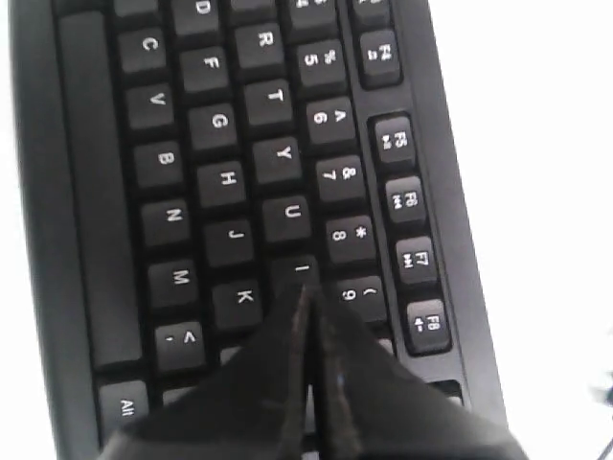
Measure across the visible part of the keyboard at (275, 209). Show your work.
Real size ≈ 14.1 cm
Endpoints: (28, 231), (462, 194)
Size in pixels = √((462 - 28)² + (231 - 194)²) = 436 px
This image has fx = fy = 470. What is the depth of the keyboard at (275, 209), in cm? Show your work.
Depth = focal length · real size / size in pixels = 470 · 14.1 / 436 = 15.2 cm
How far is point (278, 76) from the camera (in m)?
0.154
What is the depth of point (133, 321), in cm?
14.7
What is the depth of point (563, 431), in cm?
15.8
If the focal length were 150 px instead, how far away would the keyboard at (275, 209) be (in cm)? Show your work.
Depth = focal length · real size / size in pixels = 150 · 14.1 / 436 = 4.9 cm
